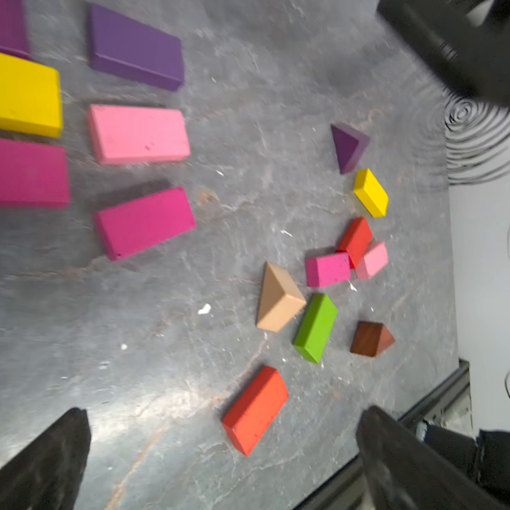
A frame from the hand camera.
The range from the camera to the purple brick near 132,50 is 179 mm.
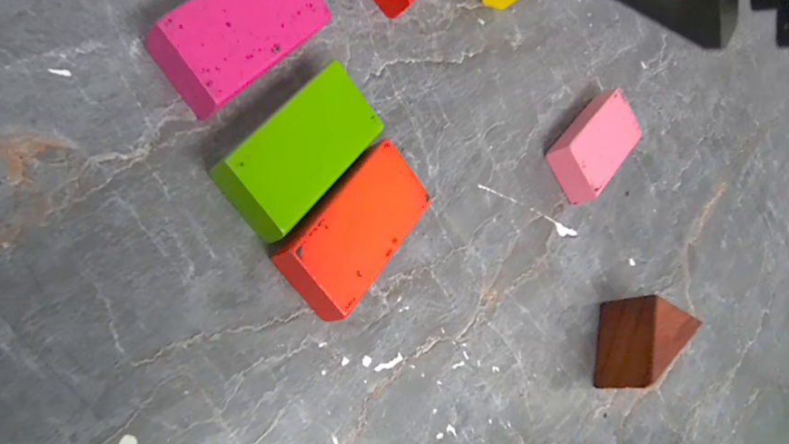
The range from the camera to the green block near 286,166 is 199 mm.
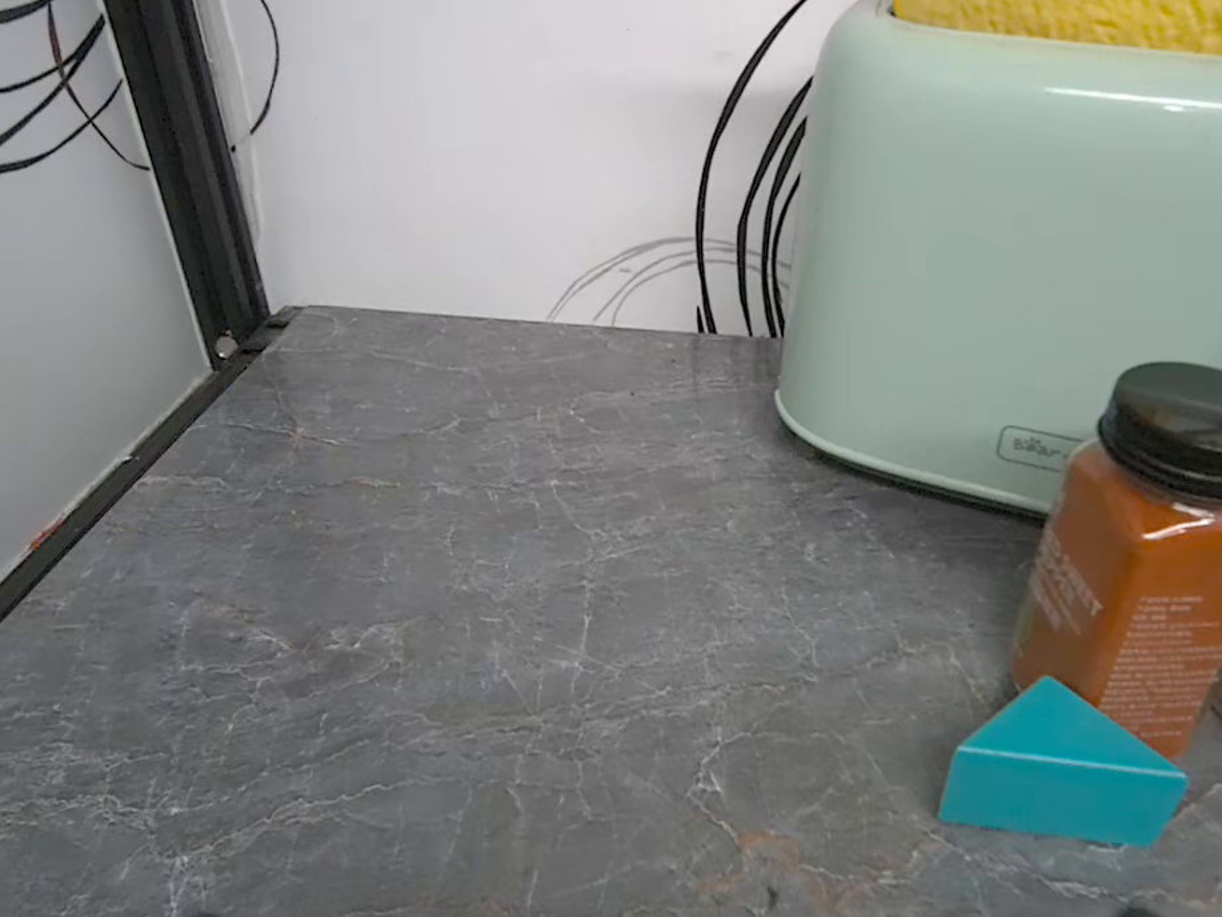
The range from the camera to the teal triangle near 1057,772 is 234 mm.
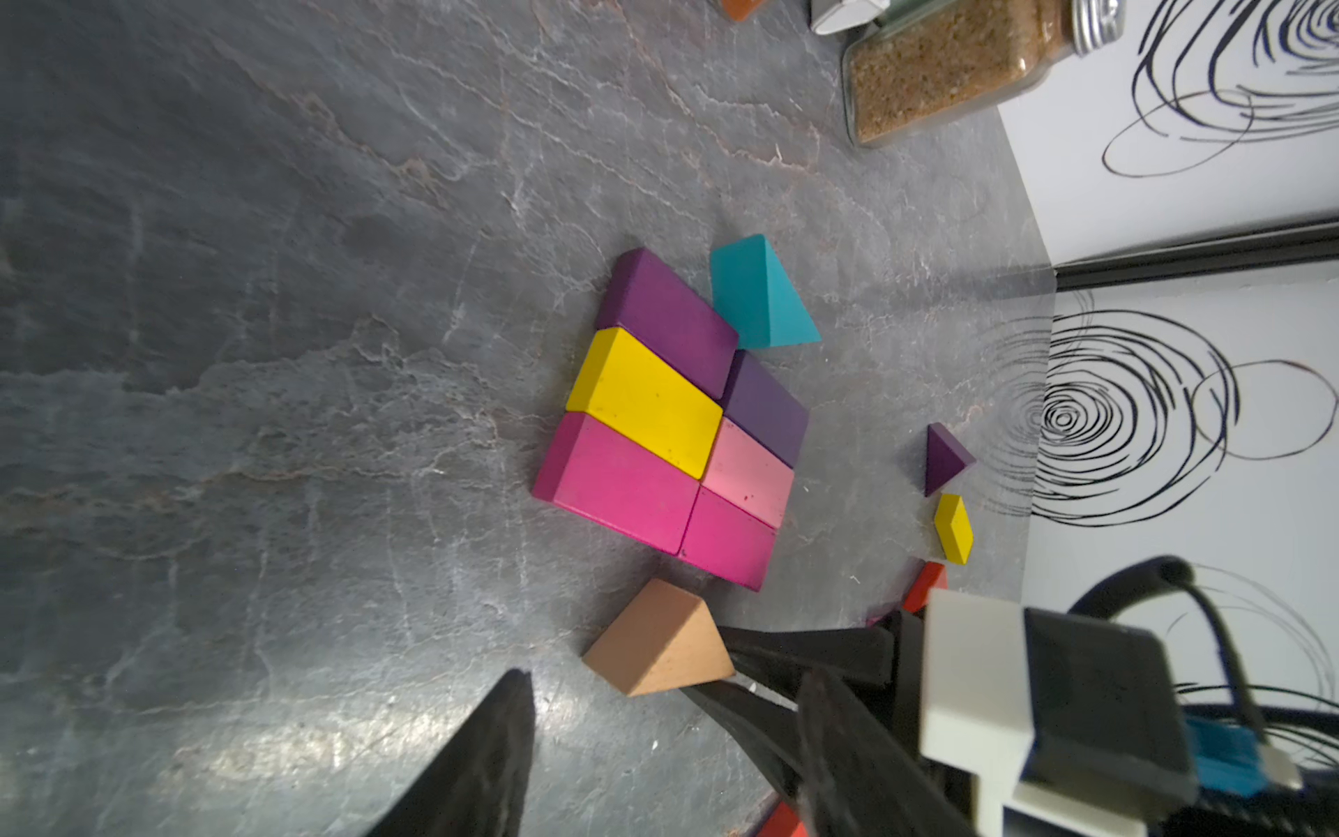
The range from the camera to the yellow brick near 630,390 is 160 mm.
